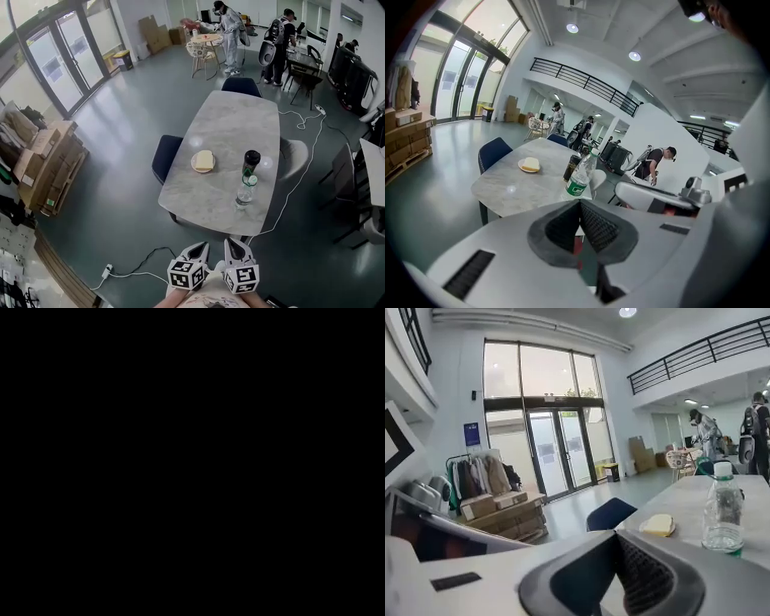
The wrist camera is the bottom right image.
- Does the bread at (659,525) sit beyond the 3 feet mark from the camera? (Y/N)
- N
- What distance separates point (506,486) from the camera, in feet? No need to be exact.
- about 10 feet
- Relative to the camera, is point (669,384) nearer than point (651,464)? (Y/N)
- Y
